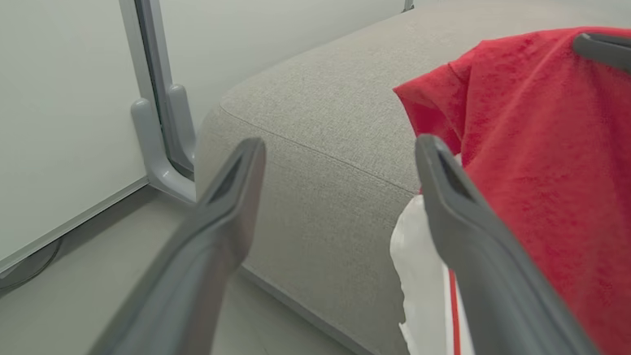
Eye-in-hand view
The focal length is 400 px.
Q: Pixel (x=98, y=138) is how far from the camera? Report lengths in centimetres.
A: 72.5 centimetres, roughly.
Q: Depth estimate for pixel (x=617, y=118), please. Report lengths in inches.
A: I'd say 6.6 inches.
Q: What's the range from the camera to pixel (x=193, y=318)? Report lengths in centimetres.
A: The depth is 6.9 centimetres.
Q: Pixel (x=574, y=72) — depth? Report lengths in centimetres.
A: It's roughly 17.3 centimetres from the lens.
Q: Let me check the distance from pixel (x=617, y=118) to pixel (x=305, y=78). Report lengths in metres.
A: Close to 0.421 metres.
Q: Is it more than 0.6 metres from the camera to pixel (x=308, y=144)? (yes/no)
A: no
